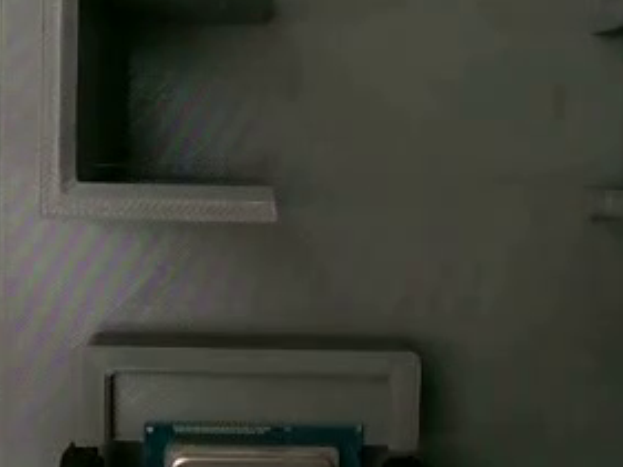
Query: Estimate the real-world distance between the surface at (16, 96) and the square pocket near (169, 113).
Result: 0.028 metres
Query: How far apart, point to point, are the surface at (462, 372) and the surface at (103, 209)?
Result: 0.080 metres
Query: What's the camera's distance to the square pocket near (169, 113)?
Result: 0.157 metres
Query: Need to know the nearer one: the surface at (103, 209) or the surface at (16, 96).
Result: The surface at (103, 209)
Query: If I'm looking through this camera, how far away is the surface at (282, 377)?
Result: 0.154 metres
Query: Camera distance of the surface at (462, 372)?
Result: 0.168 metres
